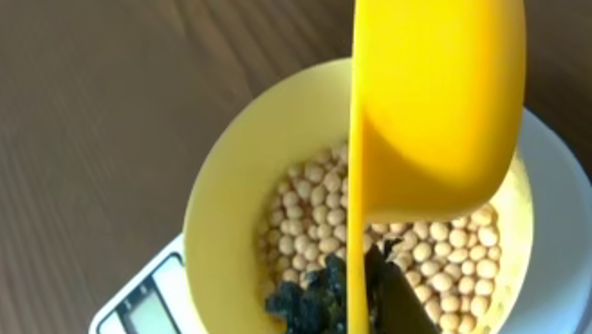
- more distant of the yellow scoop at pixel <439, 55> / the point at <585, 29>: The point at <585, 29>.
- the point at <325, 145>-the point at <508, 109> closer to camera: The point at <508, 109>.
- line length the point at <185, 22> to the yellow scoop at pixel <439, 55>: 309 millimetres.
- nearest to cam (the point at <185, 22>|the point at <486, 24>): The point at <486, 24>.
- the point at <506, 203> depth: 206 millimetres.
